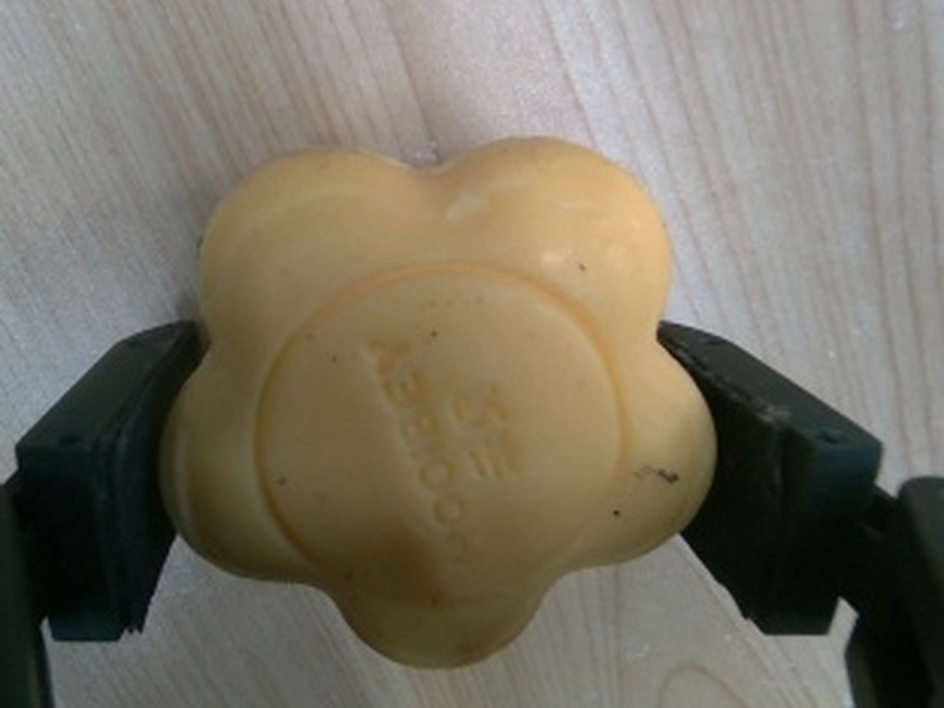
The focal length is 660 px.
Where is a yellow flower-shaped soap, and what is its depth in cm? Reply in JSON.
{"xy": [440, 437], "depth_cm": 5.6}
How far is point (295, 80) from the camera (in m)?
0.09
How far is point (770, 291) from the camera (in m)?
0.10
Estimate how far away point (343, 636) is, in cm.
11.2
